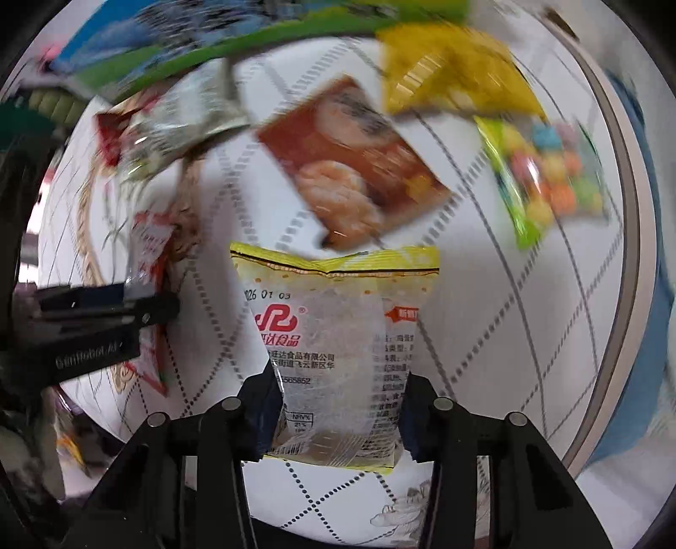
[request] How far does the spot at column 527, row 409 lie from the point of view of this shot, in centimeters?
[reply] Estimated at 11.4 centimeters.
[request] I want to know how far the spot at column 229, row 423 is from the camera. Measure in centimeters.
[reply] Roughly 6.5 centimeters from the viewpoint.
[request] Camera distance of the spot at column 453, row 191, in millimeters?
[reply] 127 millimeters, roughly.
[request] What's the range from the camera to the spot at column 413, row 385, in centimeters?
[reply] Roughly 8.8 centimeters from the viewpoint.
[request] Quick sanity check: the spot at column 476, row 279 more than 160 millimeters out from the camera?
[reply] no
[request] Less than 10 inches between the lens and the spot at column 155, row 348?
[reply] yes
